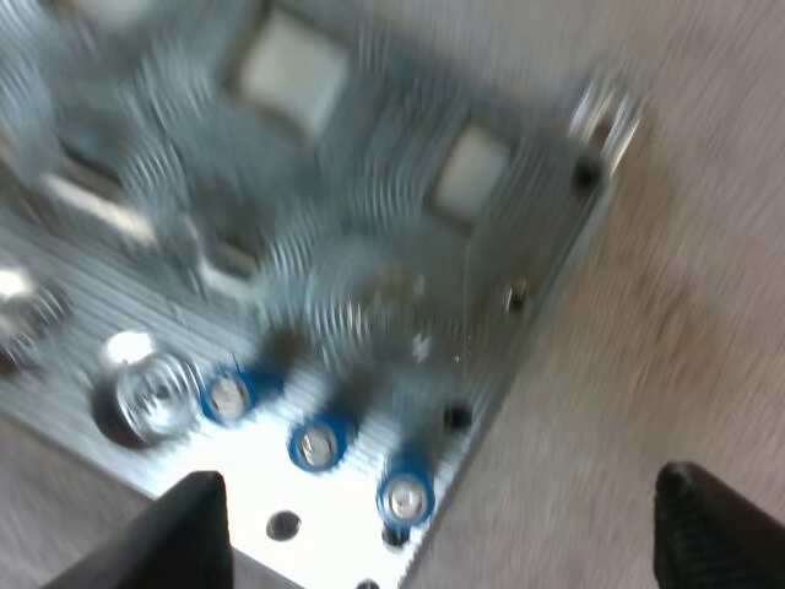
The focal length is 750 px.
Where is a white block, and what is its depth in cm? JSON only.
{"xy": [296, 68], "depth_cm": 26.4}
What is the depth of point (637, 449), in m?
0.320
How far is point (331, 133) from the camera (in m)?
0.258
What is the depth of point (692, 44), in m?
0.315
